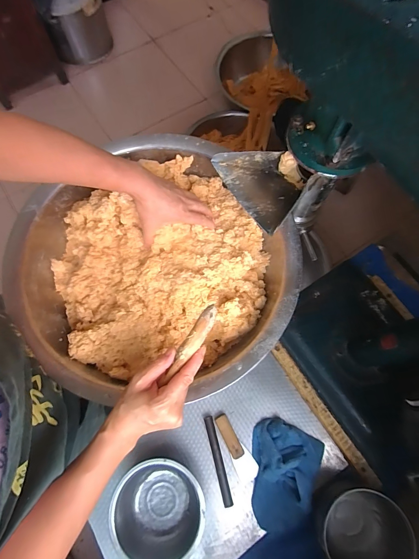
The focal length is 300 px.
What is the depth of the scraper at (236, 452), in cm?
68.6
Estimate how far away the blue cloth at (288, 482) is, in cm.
65.9
